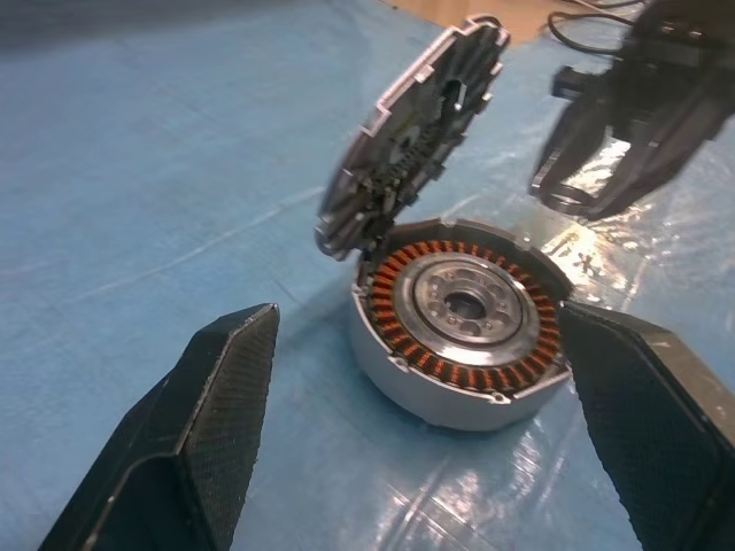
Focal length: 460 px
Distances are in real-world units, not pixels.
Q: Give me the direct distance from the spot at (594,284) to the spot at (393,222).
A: My estimate is 131 millimeters.
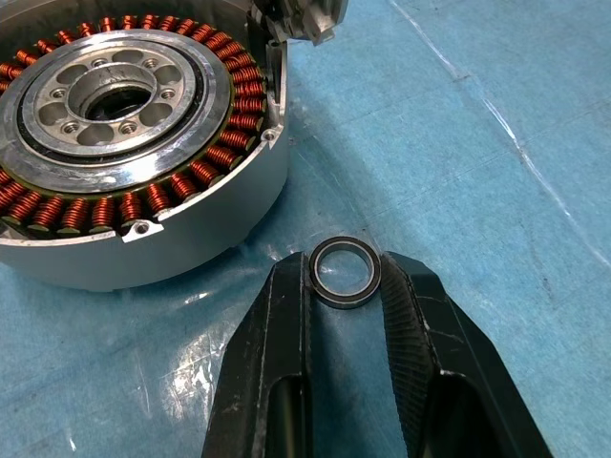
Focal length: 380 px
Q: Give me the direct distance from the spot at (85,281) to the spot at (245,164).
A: My estimate is 45 millimeters.
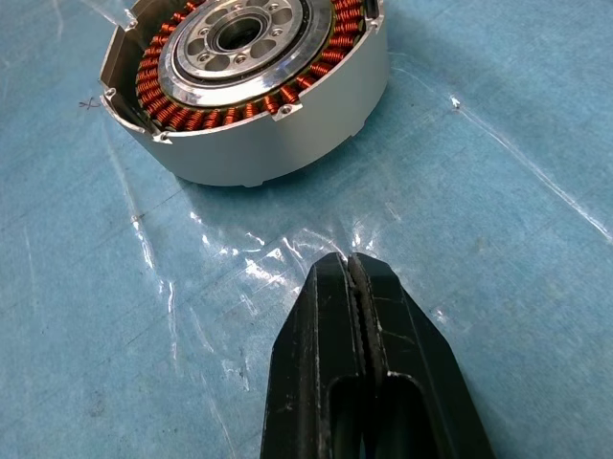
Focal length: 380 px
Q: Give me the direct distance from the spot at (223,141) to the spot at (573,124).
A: My estimate is 97 millimeters.
